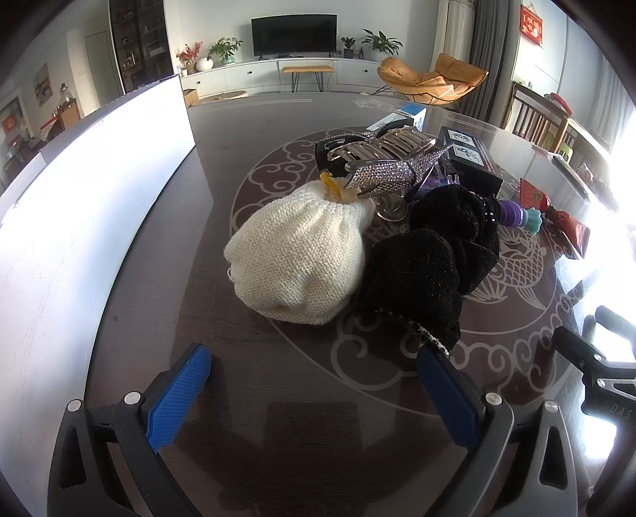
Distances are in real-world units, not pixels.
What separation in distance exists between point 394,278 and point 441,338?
3.4 centimetres

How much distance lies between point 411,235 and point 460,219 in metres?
0.03

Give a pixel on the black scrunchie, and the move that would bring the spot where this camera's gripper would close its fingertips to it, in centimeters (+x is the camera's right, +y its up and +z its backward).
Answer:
[429, 271], offset (5.0, 3.6, 3.6)

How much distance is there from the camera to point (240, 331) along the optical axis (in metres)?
0.12

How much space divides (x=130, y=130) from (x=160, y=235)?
94mm

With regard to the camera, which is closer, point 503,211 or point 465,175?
point 503,211

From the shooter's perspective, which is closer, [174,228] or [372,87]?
[174,228]

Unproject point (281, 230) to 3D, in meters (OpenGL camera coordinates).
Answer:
(-0.013, 0.018, -0.101)

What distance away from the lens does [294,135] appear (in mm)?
244

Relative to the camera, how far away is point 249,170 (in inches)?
7.94

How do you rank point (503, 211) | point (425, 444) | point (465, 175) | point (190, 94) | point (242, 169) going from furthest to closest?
1. point (190, 94)
2. point (242, 169)
3. point (465, 175)
4. point (503, 211)
5. point (425, 444)

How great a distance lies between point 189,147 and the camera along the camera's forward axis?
0.768ft

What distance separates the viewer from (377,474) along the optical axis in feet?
0.25

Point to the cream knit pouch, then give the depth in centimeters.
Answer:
[298, 259], 9.7 centimeters

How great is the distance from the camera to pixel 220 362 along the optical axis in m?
0.11

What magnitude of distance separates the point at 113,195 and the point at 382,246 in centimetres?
18.3

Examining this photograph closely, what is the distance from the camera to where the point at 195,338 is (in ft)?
0.37

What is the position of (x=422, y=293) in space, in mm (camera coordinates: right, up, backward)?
(45, -8, -91)

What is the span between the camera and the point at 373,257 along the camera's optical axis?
0.370 ft
